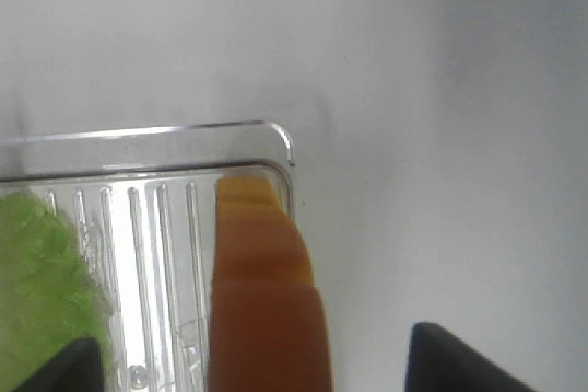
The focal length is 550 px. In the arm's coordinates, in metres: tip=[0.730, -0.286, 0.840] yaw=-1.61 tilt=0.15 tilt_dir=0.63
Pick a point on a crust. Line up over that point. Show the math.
Crust: pixel (262, 368)
Spot straight below the gripper: (263, 246)
Error right in the image: about 0.004 m
Error up in the image: about 0.019 m (measured in the arm's xy plane; from this camera angle, the point appears below the landing spot)
Image right, in the arm's axes = (cos(yaw), sin(yaw)) = (cos(-1.61), sin(-1.61)) = (-0.039, -0.999)
Image up, in the arm's axes = (-sin(yaw), cos(yaw)) = (0.999, -0.039)
Move = error right * image right + error up * image up = 0.004 * (-0.039, -0.999) + 0.019 * (0.999, -0.039) = (0.019, -0.005) m
Target = tip + move = (0.730, -0.286) + (0.019, -0.005) = (0.749, -0.291) m
Length of the move = sqrt(0.019^2 + (-0.005)^2) = 0.01965 m
Lined up before moving (within 0.02 m)? 0.01965 < 0.02, so yes
